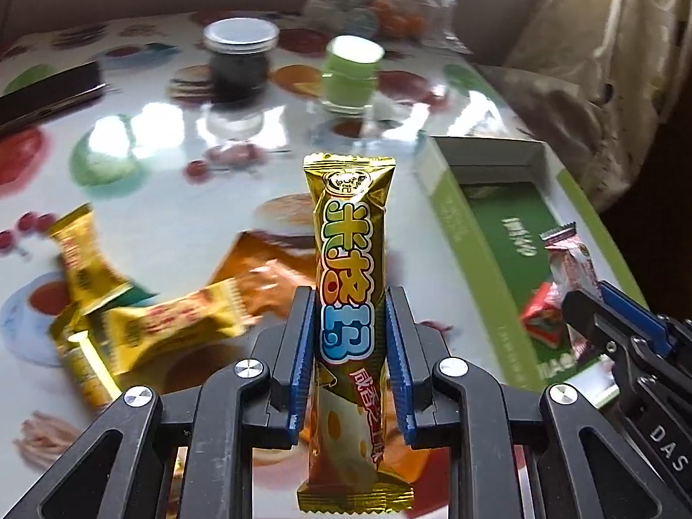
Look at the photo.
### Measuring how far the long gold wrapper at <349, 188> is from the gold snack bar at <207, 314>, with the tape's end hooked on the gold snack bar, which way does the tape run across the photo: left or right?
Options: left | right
right

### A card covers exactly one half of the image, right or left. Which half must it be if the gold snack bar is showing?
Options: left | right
right

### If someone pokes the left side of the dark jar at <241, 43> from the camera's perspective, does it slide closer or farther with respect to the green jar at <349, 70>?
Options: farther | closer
closer

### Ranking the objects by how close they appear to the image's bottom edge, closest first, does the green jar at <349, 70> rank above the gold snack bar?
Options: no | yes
no

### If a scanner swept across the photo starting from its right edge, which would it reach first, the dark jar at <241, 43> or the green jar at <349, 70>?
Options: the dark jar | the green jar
the green jar

